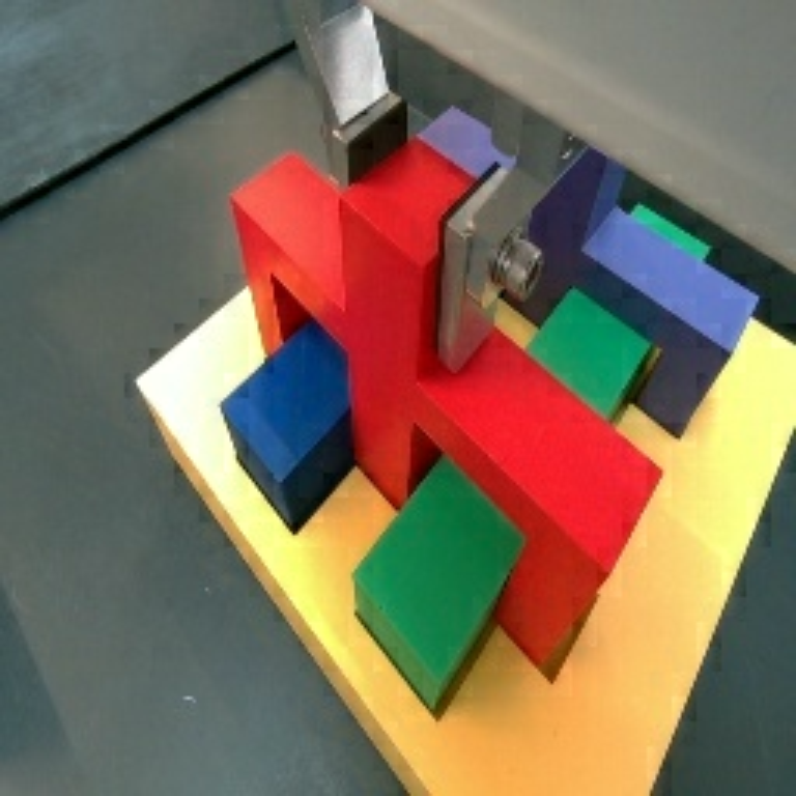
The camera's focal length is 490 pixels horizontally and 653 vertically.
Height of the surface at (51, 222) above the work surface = 0.0 cm
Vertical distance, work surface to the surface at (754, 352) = 5.3 cm
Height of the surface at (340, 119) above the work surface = 16.2 cm
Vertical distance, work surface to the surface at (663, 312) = 9.2 cm
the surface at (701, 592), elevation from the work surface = 5.4 cm
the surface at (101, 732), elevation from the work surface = 0.0 cm
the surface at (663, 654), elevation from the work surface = 5.4 cm
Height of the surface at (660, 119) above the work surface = 19.6 cm
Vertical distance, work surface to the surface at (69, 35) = 5.0 cm
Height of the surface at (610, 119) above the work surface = 19.3 cm
